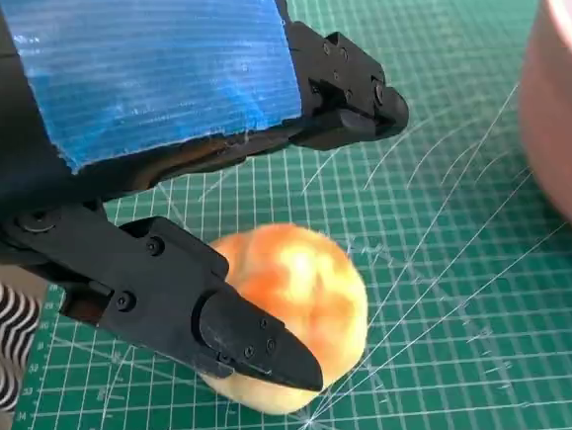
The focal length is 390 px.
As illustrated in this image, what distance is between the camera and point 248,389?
0.123m

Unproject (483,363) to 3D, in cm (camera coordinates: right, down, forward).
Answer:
(8.8, 6.6, 17.1)

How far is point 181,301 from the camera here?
85 mm

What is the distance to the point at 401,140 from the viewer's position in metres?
0.242

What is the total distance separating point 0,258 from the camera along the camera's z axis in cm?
6.5

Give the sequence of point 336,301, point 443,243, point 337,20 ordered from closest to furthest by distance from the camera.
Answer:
point 336,301
point 443,243
point 337,20

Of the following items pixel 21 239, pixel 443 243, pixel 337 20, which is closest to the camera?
pixel 21 239

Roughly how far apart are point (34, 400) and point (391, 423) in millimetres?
152

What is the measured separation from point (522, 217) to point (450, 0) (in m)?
0.215

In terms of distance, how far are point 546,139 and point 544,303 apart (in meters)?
0.078

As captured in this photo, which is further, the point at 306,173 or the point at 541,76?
the point at 306,173

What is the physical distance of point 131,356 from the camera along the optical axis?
0.562ft

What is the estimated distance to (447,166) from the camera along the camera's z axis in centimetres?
23.1

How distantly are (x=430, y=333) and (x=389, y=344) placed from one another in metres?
0.020

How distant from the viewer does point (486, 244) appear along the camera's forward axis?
8.00 inches

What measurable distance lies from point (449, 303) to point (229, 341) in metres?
0.133

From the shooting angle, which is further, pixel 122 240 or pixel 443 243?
pixel 443 243

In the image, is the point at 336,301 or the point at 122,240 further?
the point at 336,301

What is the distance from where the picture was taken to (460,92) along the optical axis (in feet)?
0.875

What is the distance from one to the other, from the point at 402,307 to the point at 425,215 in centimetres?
5.6

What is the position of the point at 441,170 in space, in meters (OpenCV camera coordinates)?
(0.091, -0.026, 0.230)

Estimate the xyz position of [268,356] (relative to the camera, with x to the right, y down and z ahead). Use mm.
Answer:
(-5, 36, 99)

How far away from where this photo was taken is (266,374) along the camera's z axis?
99mm
